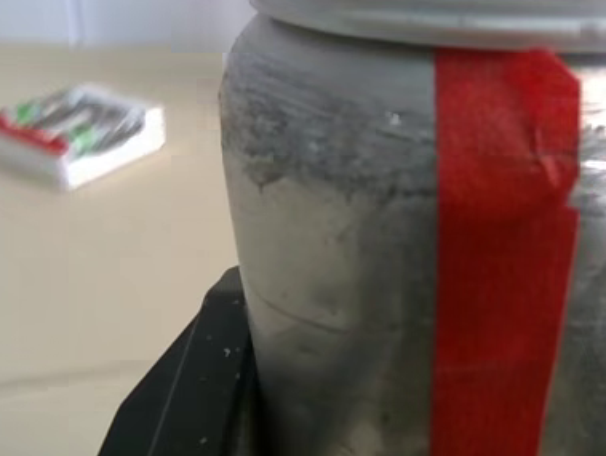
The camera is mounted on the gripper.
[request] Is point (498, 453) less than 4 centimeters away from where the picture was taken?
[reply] No
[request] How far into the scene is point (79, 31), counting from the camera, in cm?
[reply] Point (79, 31) appears at a camera distance of 55.4 centimeters.
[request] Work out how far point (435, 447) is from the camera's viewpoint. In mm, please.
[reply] In camera coordinates, point (435, 447) has a depth of 57 millimeters.
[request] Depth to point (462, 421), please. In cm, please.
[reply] Point (462, 421) sits 5.5 centimeters from the camera.
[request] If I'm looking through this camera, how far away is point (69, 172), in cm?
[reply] Measured from the camera, point (69, 172) is 33.2 centimeters away.
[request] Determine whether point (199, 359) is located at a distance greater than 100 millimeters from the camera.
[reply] No
